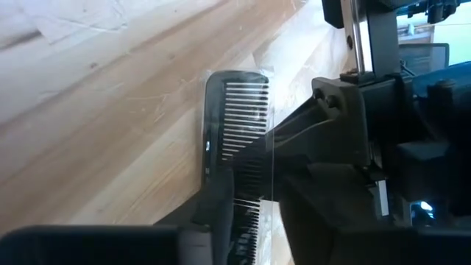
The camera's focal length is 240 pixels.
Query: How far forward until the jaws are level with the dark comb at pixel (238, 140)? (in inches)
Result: 0.2 in
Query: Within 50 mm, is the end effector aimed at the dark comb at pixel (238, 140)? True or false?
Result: true
